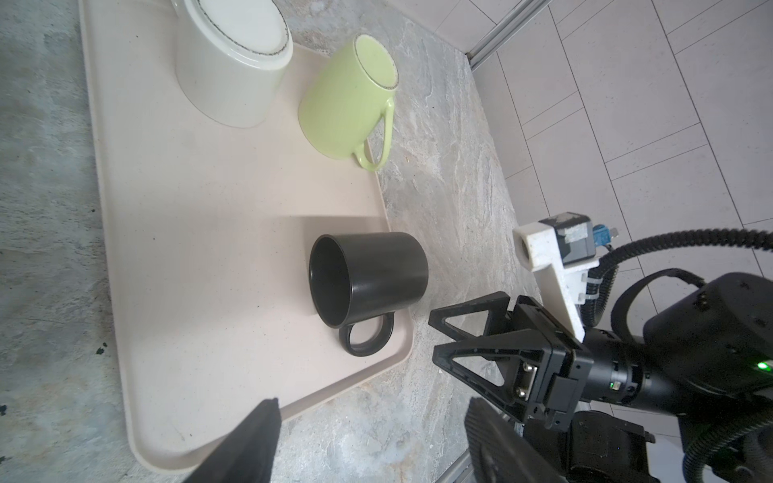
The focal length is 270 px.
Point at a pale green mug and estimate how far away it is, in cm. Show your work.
Location: (350, 96)
Edges: (313, 84), (393, 111)
Span in the image = sqrt((393 - 313)^2 + (111 - 84)^2) = 84 px
Physical span: about 9.1 cm
Distance = focal length * physical span / span in the image = 270 * 9.1 / 84 = 29.2 cm
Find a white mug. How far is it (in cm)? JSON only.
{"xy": [234, 39], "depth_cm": 20.5}
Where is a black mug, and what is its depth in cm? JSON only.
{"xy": [368, 270], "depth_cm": 23.5}
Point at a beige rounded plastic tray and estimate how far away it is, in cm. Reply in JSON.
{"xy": [221, 200], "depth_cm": 25.0}
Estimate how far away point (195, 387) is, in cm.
20.6
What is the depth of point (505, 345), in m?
0.202
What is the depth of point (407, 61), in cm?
51.0
